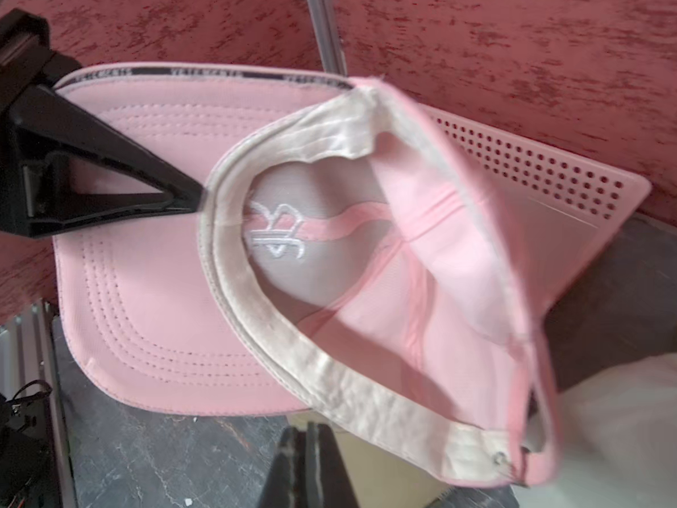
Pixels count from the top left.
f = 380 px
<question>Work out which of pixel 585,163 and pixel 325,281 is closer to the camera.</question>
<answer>Pixel 325,281.</answer>
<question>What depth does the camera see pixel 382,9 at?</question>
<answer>Approx. 65.1 cm.</answer>
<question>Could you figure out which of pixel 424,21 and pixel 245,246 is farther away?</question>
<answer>Pixel 424,21.</answer>
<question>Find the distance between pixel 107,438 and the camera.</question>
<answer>Approx. 46.8 cm.</answer>
